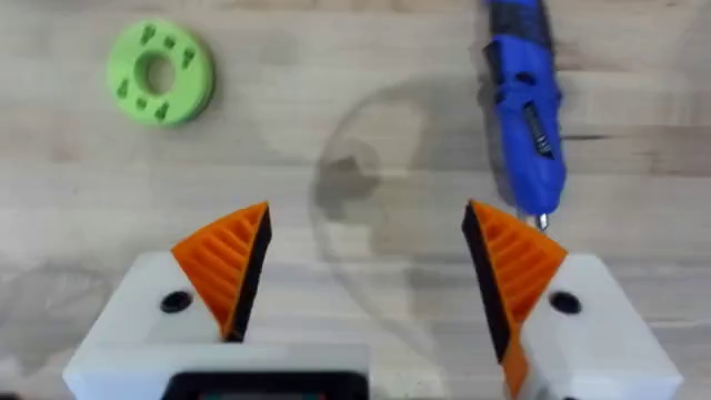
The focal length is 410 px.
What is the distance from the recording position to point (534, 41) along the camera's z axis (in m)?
0.327

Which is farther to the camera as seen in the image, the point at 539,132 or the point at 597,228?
the point at 597,228

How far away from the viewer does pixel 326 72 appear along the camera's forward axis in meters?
0.371

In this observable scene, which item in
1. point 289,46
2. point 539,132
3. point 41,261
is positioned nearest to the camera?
point 539,132

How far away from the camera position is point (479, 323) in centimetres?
40.6

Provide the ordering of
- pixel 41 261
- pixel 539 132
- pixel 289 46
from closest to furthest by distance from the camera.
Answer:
pixel 539 132, pixel 289 46, pixel 41 261

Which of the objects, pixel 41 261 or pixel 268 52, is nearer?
pixel 268 52

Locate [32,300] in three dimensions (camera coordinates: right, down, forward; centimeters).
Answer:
(-33.5, 10.9, 41.5)

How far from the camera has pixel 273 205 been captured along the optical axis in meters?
0.392

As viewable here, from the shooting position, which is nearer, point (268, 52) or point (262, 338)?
point (268, 52)

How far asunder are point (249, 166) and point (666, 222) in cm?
40.0

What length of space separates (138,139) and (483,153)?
326 millimetres

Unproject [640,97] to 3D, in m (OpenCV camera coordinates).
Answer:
(0.254, -0.088, 0.368)

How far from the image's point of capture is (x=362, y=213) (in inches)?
15.40

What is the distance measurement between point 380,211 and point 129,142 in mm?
248

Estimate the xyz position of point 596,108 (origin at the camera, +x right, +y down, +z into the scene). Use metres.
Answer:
(0.215, -0.078, 0.371)

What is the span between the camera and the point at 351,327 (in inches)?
16.13

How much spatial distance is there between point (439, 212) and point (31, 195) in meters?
0.398

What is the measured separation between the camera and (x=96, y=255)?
15.94 inches

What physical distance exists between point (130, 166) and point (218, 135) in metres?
0.092

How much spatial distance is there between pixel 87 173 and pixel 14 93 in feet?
0.319

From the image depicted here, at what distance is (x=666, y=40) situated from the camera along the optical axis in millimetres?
360

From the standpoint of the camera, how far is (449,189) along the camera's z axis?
1.264 feet
